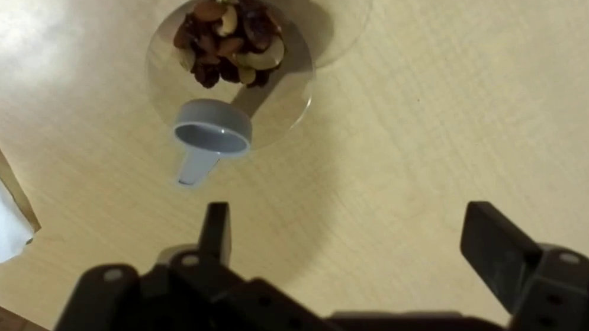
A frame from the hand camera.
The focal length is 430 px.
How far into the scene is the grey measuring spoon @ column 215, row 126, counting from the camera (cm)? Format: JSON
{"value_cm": 21.0}
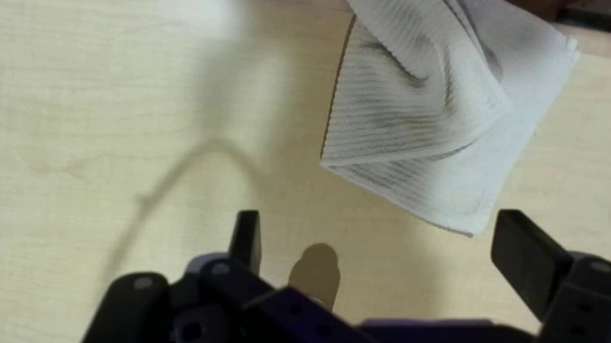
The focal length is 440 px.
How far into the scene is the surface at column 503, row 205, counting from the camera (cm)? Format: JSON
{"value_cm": 45.2}
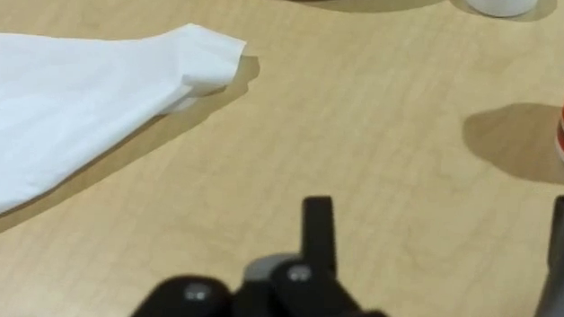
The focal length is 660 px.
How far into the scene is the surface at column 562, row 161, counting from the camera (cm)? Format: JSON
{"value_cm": 30.7}
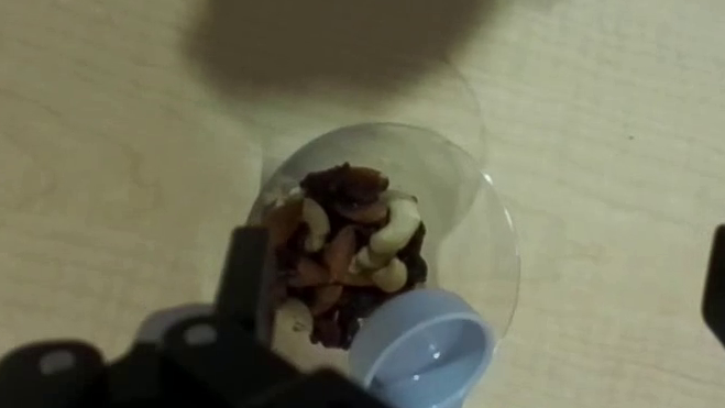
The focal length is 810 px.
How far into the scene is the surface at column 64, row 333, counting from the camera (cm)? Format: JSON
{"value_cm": 28.2}
